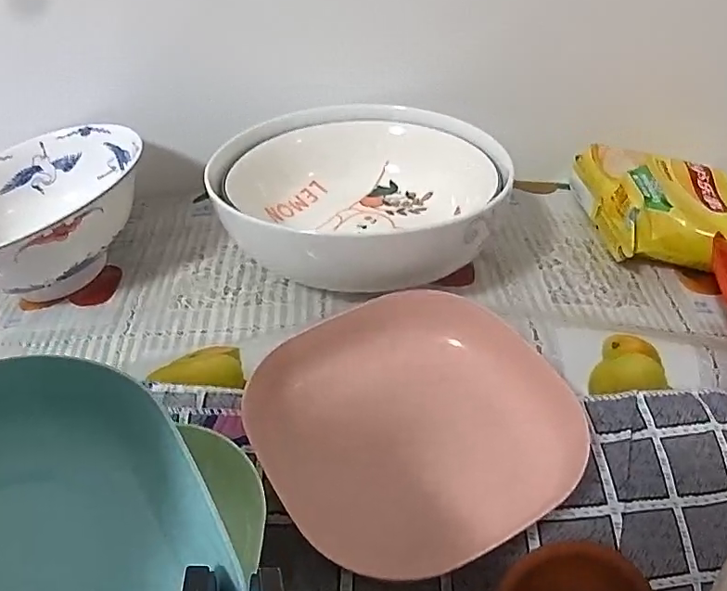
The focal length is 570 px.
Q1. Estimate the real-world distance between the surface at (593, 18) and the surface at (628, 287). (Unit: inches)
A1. About 8.8in.

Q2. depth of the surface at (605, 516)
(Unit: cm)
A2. Looks like 23.5cm.

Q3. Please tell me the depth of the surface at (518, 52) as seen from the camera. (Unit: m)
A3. I'd say 0.428m.

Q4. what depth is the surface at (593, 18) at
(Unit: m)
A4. That's 0.408m.

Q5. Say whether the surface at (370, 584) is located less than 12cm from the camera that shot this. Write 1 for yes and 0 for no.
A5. 0

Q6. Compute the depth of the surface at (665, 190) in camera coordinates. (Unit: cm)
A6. Estimated at 37.9cm.

